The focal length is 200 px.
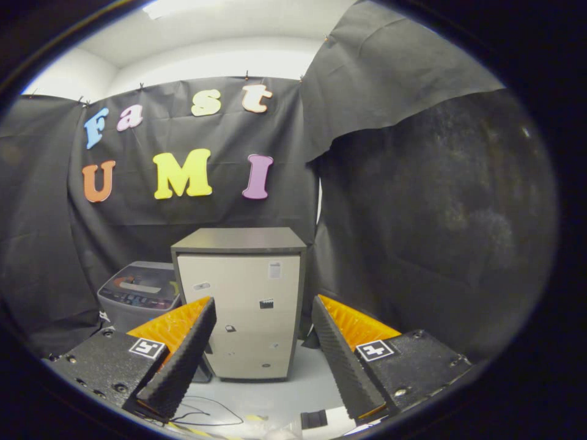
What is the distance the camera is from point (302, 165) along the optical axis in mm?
1059

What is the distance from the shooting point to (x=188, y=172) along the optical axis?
94.3 centimetres

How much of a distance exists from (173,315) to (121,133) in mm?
1378

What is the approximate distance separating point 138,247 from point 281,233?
0.94 meters

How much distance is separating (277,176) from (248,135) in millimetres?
325

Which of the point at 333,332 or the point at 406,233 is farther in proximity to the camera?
the point at 406,233

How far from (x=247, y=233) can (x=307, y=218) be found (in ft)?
1.59

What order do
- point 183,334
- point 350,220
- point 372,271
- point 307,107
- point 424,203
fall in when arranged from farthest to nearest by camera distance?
point 307,107
point 350,220
point 372,271
point 424,203
point 183,334

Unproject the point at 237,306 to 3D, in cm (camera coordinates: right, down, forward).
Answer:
(-16.1, 29.9, 52.0)

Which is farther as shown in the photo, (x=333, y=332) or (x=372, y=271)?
(x=372, y=271)

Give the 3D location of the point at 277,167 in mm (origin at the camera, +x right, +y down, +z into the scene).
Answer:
(-83, -340, 1083)

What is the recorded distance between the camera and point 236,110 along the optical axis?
0.96 meters

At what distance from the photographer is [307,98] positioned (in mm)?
923

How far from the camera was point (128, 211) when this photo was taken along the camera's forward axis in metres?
0.87

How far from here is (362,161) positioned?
687 mm

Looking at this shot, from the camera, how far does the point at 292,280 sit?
0.54 m

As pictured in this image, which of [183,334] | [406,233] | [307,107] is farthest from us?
[307,107]

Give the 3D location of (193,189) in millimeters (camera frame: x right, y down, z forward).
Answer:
(-541, -198, 968)

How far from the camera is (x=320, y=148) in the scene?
0.88 meters

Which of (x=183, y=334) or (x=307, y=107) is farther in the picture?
(x=307, y=107)

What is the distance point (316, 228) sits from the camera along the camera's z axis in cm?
110.2

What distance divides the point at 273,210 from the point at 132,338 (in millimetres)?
1071

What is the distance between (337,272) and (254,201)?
627mm
